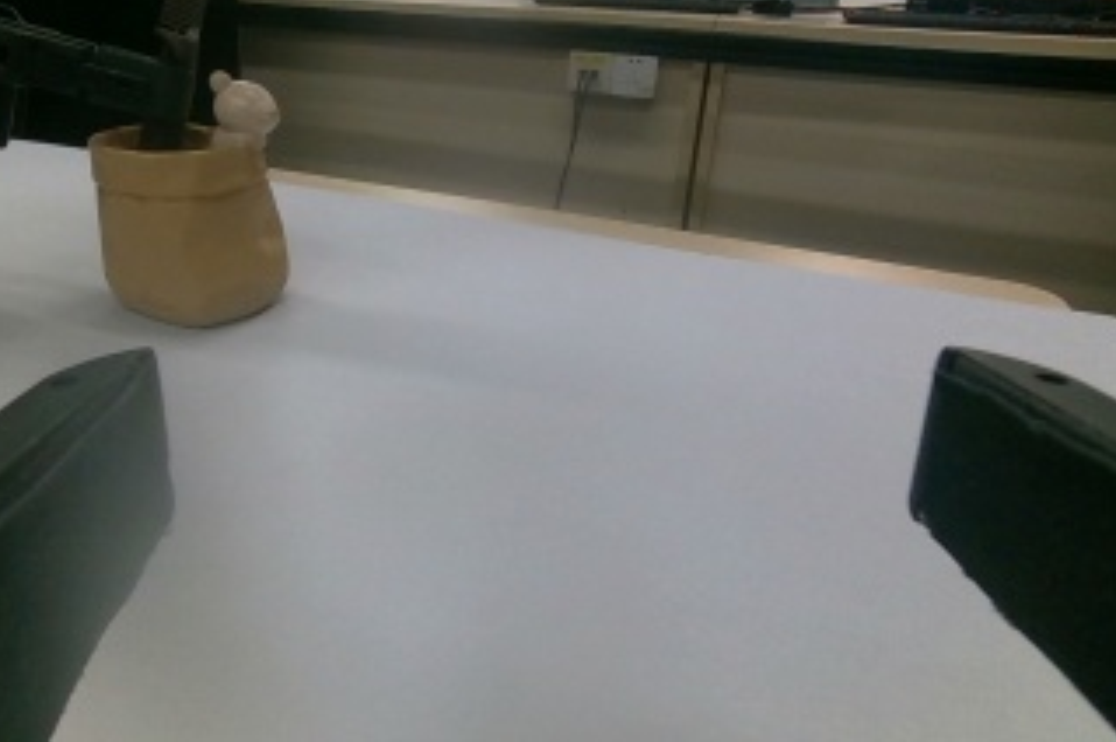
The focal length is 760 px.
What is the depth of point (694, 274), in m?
0.405
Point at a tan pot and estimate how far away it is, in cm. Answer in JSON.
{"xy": [187, 204], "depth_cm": 31.7}
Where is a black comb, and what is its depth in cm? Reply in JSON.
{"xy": [180, 33], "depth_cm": 32.7}
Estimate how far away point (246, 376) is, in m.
0.303
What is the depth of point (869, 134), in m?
1.332
